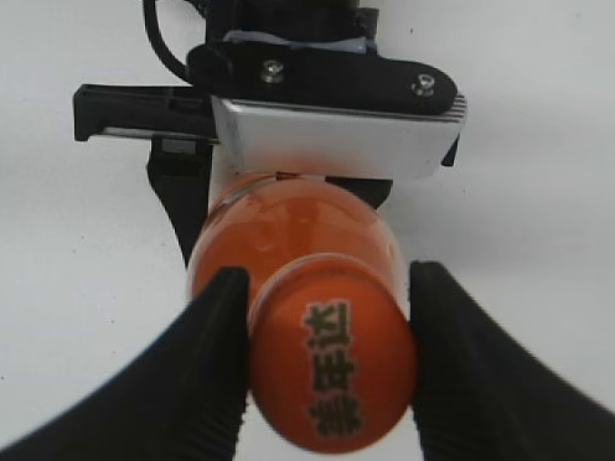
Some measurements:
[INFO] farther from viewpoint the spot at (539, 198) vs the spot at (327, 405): spot at (539, 198)
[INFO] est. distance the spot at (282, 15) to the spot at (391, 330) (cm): 14
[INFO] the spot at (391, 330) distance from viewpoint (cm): 10
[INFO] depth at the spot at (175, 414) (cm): 7
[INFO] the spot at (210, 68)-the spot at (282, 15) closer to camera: spot at (210, 68)
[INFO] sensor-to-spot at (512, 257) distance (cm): 36
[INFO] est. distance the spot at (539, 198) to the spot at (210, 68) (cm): 26
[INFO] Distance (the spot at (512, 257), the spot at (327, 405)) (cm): 29
